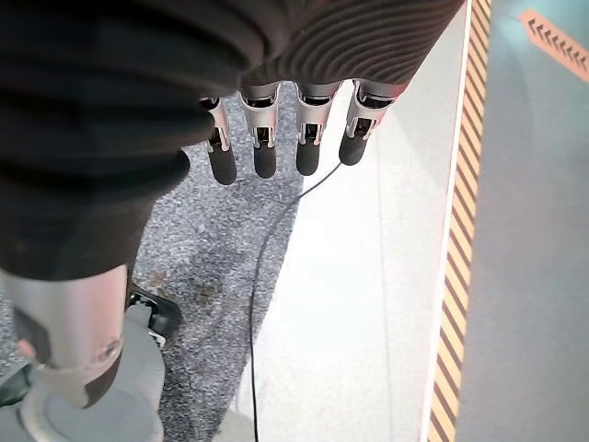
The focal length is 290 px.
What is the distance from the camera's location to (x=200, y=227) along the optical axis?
55.5 cm

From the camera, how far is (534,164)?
37.20 inches

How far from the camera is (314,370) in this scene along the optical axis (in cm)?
60.9

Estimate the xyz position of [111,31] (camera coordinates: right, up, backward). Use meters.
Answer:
(-0.022, 0.027, -0.038)

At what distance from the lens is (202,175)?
0.57 m

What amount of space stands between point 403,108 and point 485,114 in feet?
1.05

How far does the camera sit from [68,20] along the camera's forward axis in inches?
1.37

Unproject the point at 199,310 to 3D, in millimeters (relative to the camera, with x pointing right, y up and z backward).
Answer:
(-151, -135, -536)

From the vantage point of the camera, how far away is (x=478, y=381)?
2.443ft

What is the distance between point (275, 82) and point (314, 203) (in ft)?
1.80

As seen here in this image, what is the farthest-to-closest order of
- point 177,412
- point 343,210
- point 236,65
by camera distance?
point 343,210 > point 177,412 > point 236,65

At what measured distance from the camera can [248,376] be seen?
55.7 cm

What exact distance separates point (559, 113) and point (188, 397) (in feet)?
4.77

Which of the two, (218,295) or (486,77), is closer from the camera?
(218,295)

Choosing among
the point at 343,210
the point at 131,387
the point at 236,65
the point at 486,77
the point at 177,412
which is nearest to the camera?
the point at 236,65

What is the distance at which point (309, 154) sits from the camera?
188 mm

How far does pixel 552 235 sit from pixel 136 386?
3.925 ft

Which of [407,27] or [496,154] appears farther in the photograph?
[496,154]

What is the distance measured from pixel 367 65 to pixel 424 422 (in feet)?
2.69

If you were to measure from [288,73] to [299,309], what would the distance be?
0.55 metres

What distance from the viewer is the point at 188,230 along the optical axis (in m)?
0.55

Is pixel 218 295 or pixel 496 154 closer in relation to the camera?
pixel 218 295

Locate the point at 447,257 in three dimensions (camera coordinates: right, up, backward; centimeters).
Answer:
(44.5, -5.4, -78.4)
